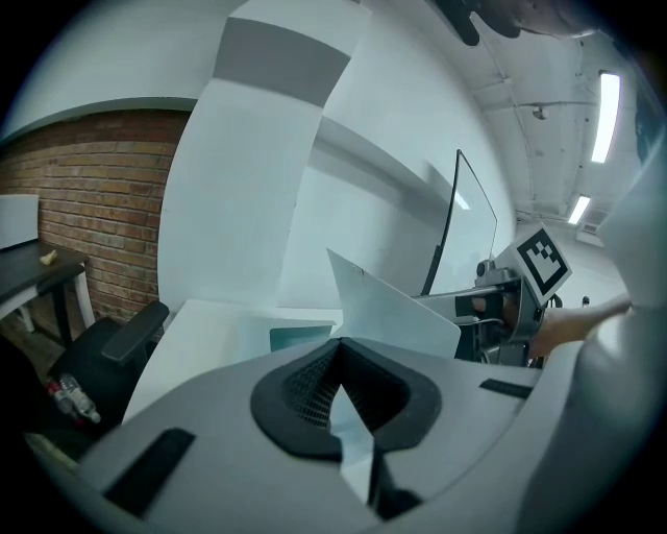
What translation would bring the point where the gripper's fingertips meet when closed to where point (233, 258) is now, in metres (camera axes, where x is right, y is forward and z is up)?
(-0.321, 0.324, 0.074)

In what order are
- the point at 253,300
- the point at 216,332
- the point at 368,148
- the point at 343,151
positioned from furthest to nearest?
the point at 343,151, the point at 368,148, the point at 253,300, the point at 216,332

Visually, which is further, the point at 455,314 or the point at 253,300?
the point at 253,300

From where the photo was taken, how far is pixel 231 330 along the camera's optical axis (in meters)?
0.348

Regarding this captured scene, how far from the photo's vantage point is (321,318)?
560 millimetres

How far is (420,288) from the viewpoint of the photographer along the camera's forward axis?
1232 mm

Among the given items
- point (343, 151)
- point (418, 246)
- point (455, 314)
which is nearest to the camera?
point (455, 314)

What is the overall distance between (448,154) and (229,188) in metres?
1.278

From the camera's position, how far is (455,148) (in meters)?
0.843

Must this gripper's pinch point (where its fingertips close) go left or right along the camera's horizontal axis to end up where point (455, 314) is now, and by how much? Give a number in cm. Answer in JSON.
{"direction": "right", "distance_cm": 10.1}

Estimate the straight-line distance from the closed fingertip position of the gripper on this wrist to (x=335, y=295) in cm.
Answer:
76.0

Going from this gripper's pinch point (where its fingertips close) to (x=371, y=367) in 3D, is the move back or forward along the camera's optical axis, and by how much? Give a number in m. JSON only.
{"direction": "back", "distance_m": 0.038}

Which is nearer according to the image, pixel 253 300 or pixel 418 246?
pixel 253 300

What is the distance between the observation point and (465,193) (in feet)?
2.396

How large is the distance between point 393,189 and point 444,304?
907 millimetres

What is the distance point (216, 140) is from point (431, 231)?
4.476ft

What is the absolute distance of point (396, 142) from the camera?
1.991 ft

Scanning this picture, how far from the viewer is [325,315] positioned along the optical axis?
1.939 feet

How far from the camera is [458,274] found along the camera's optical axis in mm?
896

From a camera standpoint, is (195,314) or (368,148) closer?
(195,314)

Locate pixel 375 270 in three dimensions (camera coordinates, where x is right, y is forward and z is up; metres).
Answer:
(0.244, 0.947, -0.037)

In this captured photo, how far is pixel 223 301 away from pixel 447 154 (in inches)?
57.75

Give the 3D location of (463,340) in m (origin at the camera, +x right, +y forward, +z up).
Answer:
(0.160, 0.155, -0.096)

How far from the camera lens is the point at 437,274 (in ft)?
2.431

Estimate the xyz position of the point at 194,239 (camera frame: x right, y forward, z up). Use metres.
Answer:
(-0.417, 0.369, 0.075)

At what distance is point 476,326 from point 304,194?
2.320ft

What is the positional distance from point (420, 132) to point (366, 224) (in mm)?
624
